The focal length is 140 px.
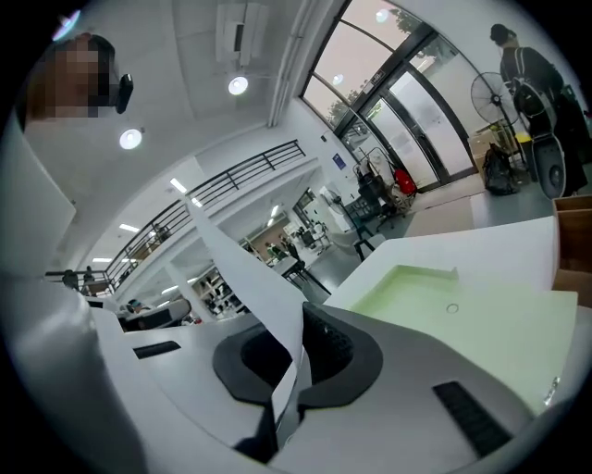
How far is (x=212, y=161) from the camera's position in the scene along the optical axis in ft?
11.643

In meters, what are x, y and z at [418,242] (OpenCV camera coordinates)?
(0.497, 0.026, 0.501)

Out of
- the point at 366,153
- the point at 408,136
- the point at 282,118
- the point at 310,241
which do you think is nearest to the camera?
the point at 408,136

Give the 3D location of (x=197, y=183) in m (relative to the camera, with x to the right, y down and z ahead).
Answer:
(-4.223, -2.099, 4.627)

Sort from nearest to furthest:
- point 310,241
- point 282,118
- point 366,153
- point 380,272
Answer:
point 380,272 < point 366,153 < point 282,118 < point 310,241

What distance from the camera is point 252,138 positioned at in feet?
13.103

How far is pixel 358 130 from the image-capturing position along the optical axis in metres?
2.882

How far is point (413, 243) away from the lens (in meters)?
0.519

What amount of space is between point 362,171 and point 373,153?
1.665 feet

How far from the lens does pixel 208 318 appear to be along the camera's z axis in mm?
2794

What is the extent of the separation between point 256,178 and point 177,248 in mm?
2878

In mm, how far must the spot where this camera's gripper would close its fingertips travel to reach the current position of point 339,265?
2896

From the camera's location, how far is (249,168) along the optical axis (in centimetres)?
381.4

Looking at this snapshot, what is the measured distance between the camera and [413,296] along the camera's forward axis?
31.8 centimetres

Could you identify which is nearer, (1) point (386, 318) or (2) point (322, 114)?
(1) point (386, 318)

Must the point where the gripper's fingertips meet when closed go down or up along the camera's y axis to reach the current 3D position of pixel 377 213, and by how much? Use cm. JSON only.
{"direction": "up", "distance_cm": 48.7}

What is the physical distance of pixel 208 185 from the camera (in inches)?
134.04

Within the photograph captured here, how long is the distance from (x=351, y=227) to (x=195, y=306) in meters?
4.865

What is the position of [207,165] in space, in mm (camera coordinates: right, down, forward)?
(-2902, -2160, 3505)

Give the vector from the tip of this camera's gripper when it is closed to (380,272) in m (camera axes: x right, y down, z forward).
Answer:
(0.327, 0.098, 0.418)

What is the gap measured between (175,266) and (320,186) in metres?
5.163

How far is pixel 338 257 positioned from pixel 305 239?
2.801 metres

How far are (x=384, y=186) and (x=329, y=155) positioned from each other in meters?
2.171

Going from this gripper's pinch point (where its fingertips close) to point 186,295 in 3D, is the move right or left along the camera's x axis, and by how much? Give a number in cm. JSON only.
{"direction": "left", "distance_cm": 284.7}

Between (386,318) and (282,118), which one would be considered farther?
(282,118)

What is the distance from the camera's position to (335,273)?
259.4cm

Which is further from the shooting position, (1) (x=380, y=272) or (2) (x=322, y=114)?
(2) (x=322, y=114)
